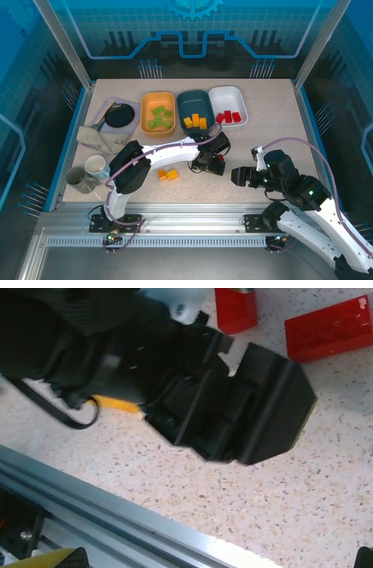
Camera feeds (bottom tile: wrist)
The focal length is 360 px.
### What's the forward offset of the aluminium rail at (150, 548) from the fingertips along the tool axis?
20.5 cm

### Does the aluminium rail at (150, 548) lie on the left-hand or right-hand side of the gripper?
left

